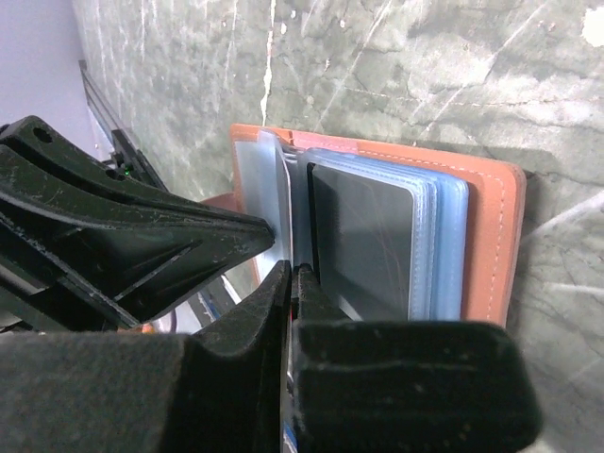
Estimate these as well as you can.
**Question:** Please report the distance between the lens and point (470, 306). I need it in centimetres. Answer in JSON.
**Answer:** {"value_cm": 10.3}

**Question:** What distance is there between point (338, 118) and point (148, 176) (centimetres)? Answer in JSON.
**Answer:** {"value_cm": 32.0}

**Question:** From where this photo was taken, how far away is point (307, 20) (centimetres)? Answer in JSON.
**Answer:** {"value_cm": 13.8}

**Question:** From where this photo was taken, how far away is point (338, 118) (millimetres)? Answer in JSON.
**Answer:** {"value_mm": 139}

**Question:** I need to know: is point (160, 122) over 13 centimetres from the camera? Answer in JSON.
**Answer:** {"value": true}

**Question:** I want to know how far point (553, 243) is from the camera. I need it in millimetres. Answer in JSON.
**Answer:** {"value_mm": 90}

